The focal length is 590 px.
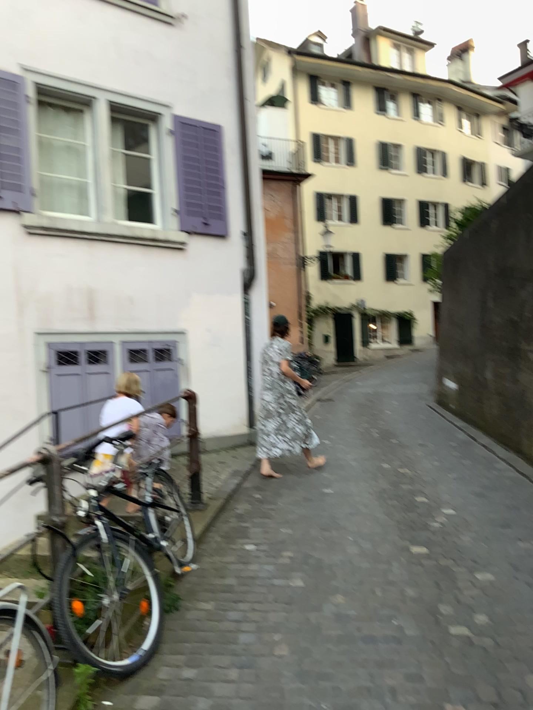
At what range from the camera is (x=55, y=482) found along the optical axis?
273 cm

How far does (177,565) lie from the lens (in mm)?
3625

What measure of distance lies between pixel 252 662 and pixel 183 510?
143 centimetres

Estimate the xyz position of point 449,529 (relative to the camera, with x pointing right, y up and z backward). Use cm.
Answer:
(129, -125, -417)

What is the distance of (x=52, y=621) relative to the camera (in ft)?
7.82

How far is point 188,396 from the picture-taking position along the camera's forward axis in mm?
4805

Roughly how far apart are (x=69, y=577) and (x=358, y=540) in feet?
6.48

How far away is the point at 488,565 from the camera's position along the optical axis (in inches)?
141

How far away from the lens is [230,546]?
157 inches

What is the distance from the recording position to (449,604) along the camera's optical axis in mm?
3117

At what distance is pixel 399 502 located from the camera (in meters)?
4.78

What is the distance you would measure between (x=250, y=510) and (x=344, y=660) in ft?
7.01

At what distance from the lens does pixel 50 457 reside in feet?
9.06

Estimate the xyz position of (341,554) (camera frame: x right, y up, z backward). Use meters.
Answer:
(0.48, -1.30, -3.80)

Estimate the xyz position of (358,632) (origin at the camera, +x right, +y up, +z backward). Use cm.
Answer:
(44, -136, -286)
